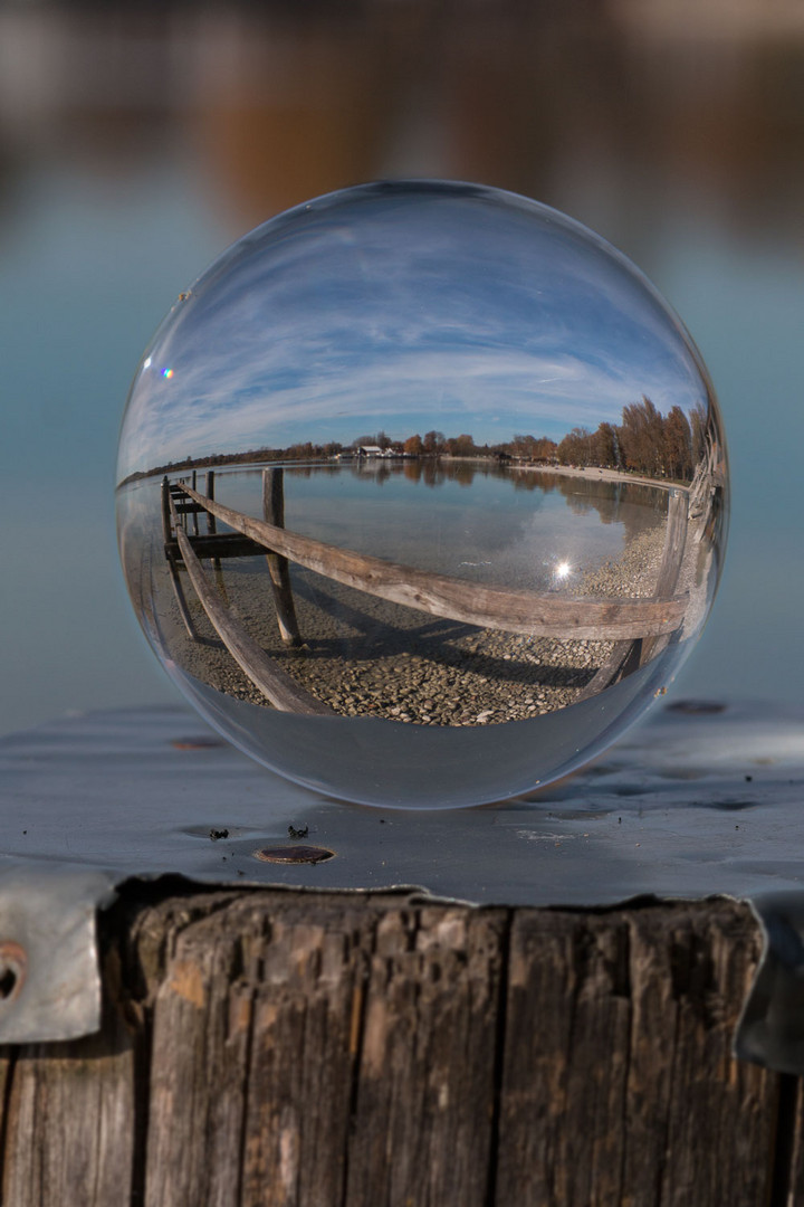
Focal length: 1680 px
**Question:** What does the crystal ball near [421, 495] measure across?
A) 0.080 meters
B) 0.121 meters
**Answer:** A

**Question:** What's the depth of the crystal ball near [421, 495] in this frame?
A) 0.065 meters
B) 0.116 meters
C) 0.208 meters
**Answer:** C

